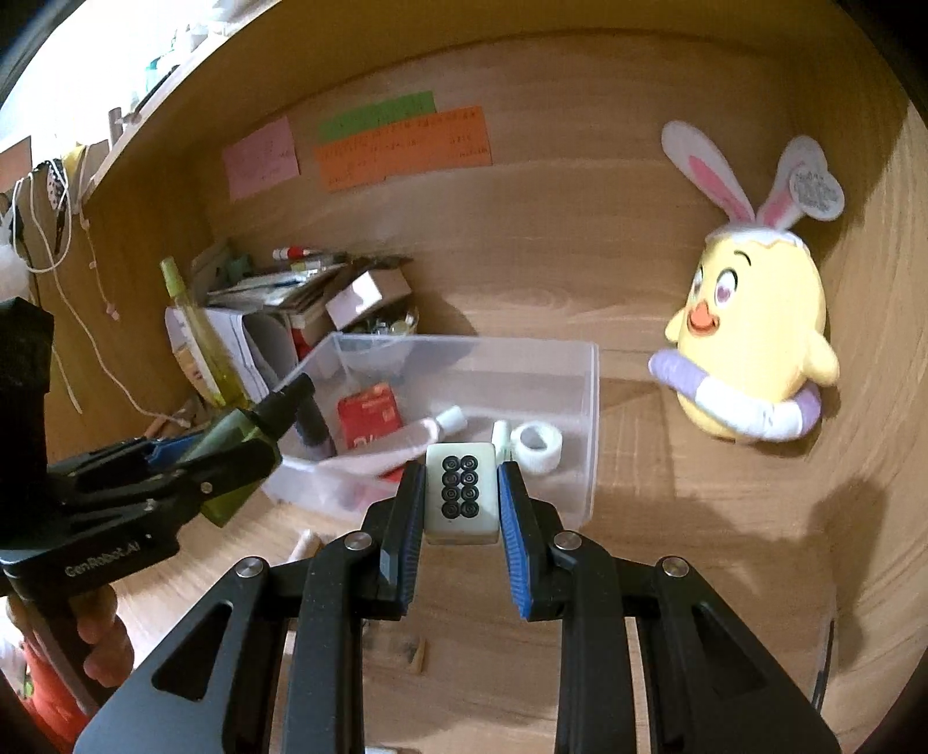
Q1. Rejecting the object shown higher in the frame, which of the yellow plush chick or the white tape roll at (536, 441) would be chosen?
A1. The white tape roll

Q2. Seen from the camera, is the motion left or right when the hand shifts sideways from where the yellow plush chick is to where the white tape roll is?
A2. Left

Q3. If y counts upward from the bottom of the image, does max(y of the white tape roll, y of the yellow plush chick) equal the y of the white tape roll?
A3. No

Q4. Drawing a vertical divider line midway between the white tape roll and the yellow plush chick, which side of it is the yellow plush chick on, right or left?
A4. Right

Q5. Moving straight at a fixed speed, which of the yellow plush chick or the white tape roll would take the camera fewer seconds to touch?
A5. The yellow plush chick

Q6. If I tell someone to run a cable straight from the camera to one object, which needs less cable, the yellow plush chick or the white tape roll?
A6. The yellow plush chick

